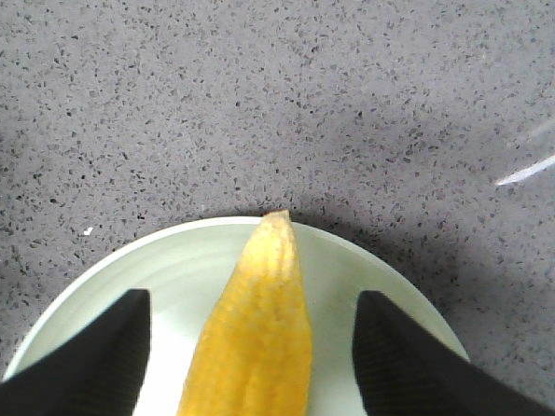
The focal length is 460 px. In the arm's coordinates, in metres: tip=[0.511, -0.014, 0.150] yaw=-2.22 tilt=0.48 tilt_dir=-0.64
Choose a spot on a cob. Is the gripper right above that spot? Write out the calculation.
Cob: pixel (257, 354)
Going straight down, the gripper lands at: (254, 313)
Offset right in the picture ≈ 0.001 m
Offset up in the picture ≈ -0.012 m
Picture right, in the arm's axes = (cos(yaw), sin(yaw)) = (cos(-2.22), sin(-2.22)) = (-0.605, -0.797)
Picture up, in the arm's axes = (-sin(yaw), cos(yaw)) = (0.797, -0.605)
Move = offset right × picture right + offset up × picture up = 0.001 × (-0.605, -0.797) + (-0.012) × (0.797, -0.605) = (-0.010, 0.006) m
Target = tip + move = (0.511, -0.014) + (-0.010, 0.006) = (0.501, -0.008) m
Distance to move = √((-0.010)² + 0.006²) = 0.012 m
Lined up (within 0.02 m)? 0.012 < 0.02, so yes
